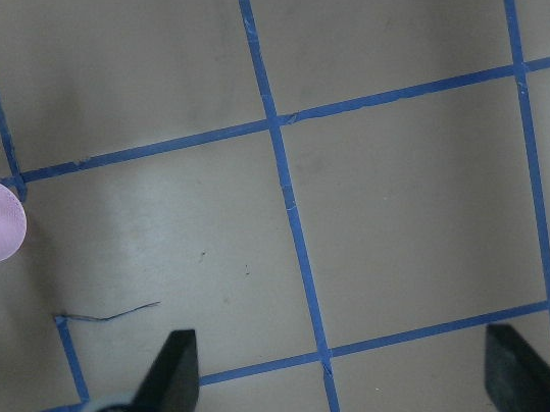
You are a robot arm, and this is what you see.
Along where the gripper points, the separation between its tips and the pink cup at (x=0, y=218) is 25 centimeters.
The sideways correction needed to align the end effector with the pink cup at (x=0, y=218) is 28 centimeters to the left.
